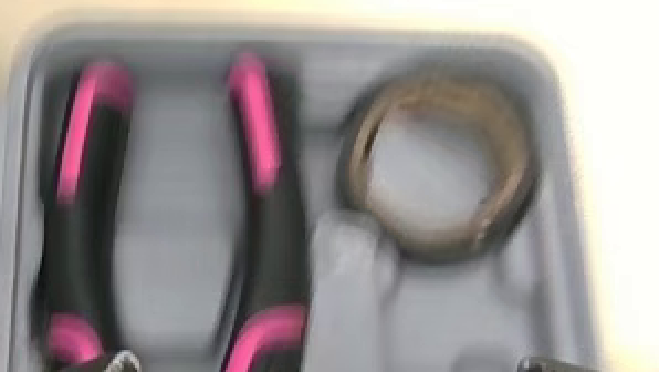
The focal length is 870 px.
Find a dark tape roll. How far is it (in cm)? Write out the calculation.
Position in the image: (469, 100)
Edge pixels: (368, 97), (514, 225)
Span in pixels = sqrt((514 - 368)**2 + (225 - 97)**2) = 194 px
Real span ~ 4.3 cm
Depth = focal length * real span / span in pixels = 870 * 4.3 / 194 = 19.3 cm
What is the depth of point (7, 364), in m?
0.17
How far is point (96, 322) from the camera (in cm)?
16.9
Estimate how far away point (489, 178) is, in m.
0.19
